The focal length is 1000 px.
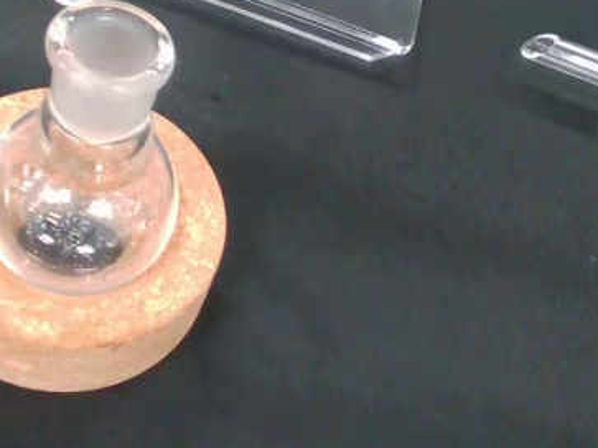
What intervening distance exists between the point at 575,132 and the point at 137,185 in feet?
0.616

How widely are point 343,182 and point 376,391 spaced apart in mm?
71

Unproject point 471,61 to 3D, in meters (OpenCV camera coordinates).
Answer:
(0.064, -0.060, 0.371)

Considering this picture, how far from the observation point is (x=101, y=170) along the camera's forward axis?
0.775 feet

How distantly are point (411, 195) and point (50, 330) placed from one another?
0.136m

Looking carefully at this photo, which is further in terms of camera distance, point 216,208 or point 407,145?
point 407,145

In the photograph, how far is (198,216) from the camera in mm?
266

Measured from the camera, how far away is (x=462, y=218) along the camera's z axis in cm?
33.1

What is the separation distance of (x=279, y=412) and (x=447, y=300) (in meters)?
0.068

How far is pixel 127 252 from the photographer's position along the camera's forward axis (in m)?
0.249

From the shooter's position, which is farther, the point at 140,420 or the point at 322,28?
the point at 322,28

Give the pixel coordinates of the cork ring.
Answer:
[68, 345]

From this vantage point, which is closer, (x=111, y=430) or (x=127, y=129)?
(x=127, y=129)

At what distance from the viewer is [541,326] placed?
0.318m

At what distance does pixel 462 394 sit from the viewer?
29.7 centimetres

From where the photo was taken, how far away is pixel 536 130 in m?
0.362

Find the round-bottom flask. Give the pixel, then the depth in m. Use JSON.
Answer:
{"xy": [84, 173], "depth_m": 0.236}

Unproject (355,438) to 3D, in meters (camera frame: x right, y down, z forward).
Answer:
(0.015, 0.059, 0.280)

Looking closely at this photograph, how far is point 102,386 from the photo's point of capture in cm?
26.6
